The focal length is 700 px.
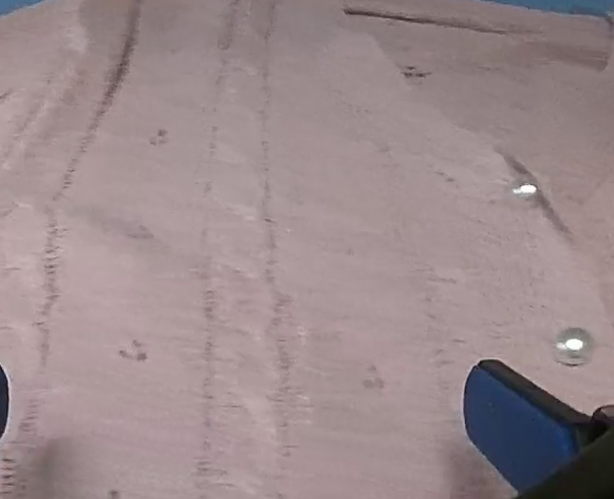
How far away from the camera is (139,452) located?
17.6 centimetres

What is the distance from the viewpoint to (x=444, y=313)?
0.716 ft

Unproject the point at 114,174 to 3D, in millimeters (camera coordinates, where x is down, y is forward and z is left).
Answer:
(-27, 246, 69)

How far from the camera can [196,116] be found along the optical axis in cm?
27.1

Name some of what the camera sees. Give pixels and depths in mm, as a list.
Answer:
- pink knitted cardigan (239, 214): 239 mm

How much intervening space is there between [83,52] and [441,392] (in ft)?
0.660

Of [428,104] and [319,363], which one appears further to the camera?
[428,104]

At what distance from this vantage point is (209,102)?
0.277 metres

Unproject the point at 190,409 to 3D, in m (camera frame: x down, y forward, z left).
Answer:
(0.044, 0.187, 0.031)

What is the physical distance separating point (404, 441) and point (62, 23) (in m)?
0.231

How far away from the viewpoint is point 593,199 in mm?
258

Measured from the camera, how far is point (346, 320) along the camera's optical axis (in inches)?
8.42

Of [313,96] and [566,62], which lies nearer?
[313,96]

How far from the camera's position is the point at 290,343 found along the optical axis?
8.11 inches

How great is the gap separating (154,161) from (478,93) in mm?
143

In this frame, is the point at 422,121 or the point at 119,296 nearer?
the point at 119,296

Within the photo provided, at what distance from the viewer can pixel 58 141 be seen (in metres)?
0.255

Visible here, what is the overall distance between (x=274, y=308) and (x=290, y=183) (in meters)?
0.055
